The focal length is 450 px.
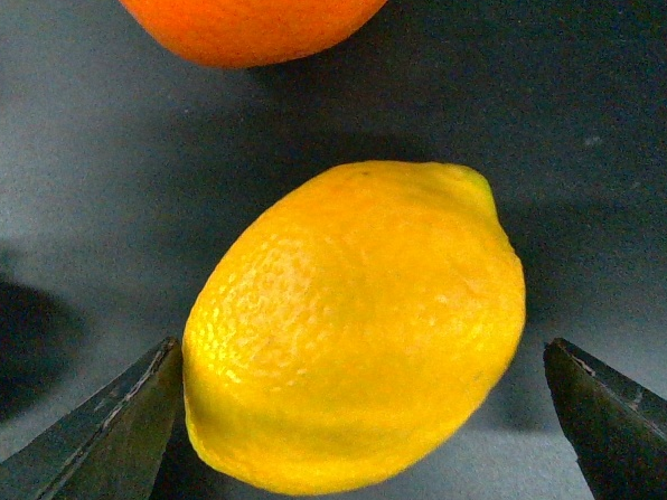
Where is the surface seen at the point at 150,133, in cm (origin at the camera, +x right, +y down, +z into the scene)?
(-6.2, -4.0, 15.1)

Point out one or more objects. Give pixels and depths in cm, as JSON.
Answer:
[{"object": "lemon", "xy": [357, 329], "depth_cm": 7.7}, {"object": "orange", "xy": [250, 15], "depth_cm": 9.0}, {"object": "shelf", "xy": [67, 149], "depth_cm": 15.3}]

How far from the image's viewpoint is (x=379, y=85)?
0.458ft

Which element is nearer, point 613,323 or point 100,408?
point 100,408

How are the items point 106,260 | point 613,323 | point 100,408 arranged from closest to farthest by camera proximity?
point 100,408 < point 613,323 < point 106,260

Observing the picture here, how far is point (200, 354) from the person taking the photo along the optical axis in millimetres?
88

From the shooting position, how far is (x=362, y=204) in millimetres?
84

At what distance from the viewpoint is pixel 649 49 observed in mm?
132

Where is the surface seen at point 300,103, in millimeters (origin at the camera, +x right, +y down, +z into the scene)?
(-11, -47, 142)

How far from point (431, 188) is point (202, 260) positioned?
0.085 m

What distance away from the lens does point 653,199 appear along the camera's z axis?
0.130 meters

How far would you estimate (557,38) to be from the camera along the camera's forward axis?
13.6 centimetres

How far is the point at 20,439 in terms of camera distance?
146mm

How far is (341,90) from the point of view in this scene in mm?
140

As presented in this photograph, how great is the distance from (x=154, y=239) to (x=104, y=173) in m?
0.030

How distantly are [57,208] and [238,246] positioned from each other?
0.317 feet

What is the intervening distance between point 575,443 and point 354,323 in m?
0.055
